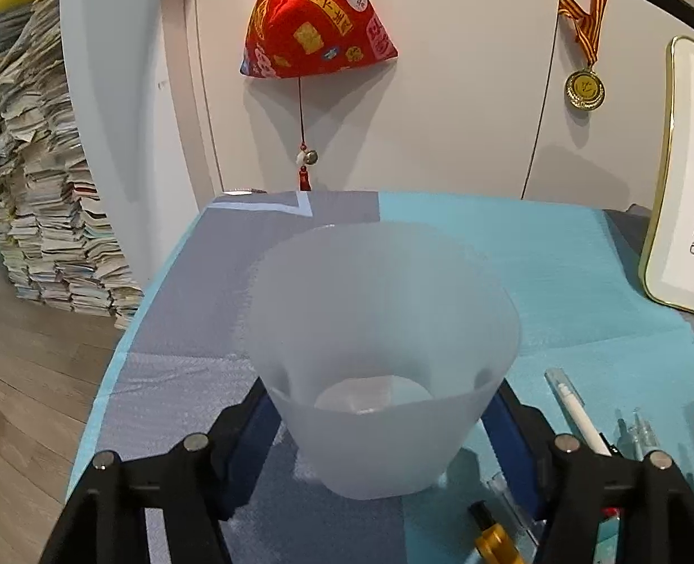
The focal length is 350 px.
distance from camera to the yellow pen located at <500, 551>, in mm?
approx. 98 millimetres
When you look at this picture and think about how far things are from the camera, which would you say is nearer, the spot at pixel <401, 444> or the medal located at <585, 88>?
the spot at pixel <401, 444>
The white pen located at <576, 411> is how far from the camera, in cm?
approx. 14.0 centimetres
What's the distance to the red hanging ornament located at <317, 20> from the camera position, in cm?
approx. 26.8 centimetres
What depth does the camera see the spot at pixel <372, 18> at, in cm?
approx. 31.6 centimetres
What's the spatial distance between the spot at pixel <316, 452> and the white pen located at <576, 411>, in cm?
approx. 13.5 centimetres
